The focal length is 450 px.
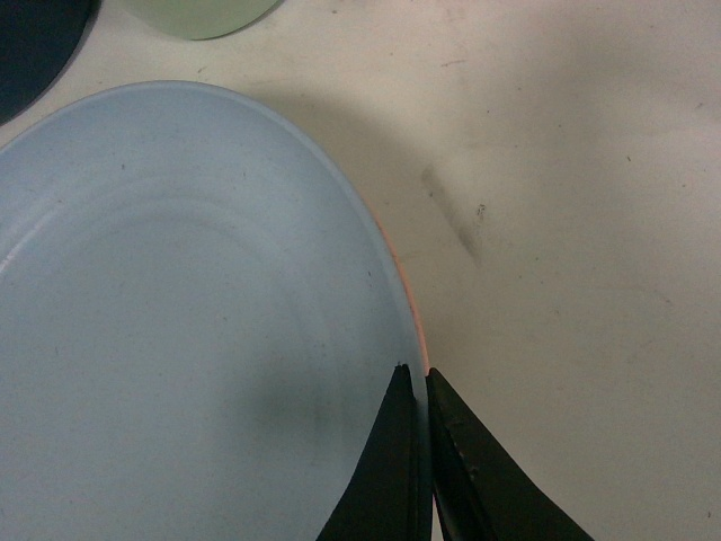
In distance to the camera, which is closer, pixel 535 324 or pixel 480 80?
pixel 535 324

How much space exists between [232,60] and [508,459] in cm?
20.6

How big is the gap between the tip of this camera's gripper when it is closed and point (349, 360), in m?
0.02

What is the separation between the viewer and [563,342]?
149mm

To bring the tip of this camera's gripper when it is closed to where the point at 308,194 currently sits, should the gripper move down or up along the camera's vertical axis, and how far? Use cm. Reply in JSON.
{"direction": "up", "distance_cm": 4.6}

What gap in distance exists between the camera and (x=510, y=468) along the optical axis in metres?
0.07

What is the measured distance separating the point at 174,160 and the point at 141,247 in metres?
0.03

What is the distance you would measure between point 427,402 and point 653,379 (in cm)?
9.7

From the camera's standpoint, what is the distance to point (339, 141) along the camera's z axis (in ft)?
0.61

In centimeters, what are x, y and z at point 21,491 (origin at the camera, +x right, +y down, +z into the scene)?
(-11.1, 7.1, 14.6)

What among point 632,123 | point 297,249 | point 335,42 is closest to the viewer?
point 297,249

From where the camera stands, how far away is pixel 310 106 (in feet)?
0.63

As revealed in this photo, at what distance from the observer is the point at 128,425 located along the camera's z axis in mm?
141

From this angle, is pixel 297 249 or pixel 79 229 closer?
pixel 297 249

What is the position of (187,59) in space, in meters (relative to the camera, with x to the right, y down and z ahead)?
(-0.084, -0.105, 0.214)

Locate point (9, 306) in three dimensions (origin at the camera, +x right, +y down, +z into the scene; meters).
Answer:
(-0.134, 0.011, 0.169)

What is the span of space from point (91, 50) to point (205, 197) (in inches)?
5.88

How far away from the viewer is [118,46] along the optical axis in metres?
0.23

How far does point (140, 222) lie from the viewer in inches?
6.34

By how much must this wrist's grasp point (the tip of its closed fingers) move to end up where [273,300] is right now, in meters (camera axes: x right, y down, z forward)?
(-0.035, -0.015, 0.037)

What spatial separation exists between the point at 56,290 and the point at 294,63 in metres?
0.13

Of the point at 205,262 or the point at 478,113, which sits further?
the point at 478,113

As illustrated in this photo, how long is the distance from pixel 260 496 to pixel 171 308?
2.58 inches

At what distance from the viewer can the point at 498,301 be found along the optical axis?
156mm

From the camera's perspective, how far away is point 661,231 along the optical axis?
149mm

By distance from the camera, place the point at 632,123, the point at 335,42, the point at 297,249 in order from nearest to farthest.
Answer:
the point at 297,249 < the point at 632,123 < the point at 335,42

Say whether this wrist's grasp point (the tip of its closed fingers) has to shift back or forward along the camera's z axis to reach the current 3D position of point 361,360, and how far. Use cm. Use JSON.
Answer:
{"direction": "forward", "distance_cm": 1.9}
